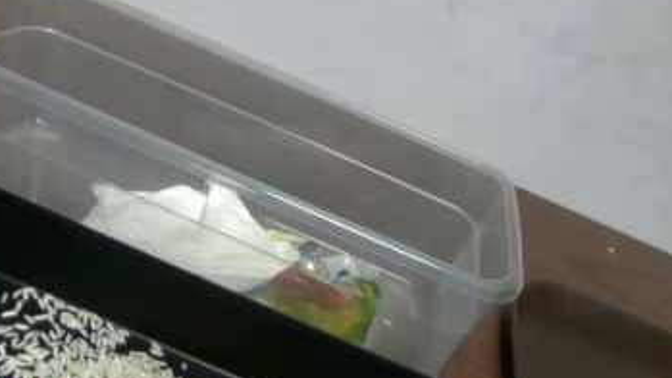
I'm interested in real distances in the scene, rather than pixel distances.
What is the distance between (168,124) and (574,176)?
392 millimetres

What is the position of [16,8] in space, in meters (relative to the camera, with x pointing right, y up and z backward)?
(-0.190, 0.107, -0.374)

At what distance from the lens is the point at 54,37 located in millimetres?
404

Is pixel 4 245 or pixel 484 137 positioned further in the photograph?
pixel 484 137

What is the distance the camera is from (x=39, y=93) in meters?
0.27

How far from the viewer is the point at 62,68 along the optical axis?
16.28 inches

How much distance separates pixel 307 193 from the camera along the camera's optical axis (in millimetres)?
416

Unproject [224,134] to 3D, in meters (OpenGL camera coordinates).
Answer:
(-0.073, 0.036, -0.412)

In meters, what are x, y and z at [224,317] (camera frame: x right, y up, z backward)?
(-0.053, -0.061, -0.295)

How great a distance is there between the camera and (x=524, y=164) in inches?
23.91

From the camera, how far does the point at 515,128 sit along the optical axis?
1.949ft

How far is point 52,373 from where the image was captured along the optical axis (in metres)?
0.27

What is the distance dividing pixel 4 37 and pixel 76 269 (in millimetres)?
164

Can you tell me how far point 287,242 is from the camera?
0.986 ft

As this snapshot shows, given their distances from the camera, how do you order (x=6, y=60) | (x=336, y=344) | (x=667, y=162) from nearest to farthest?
1. (x=336, y=344)
2. (x=6, y=60)
3. (x=667, y=162)

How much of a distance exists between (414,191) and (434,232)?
0.03 meters

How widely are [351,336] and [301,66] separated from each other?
35.3cm

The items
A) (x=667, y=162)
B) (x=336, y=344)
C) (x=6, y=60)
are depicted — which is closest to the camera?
(x=336, y=344)

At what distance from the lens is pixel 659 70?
547 millimetres

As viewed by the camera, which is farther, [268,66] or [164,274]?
[268,66]

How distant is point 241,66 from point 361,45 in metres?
0.22

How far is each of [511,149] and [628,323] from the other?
0.20m

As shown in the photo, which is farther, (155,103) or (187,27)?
(187,27)
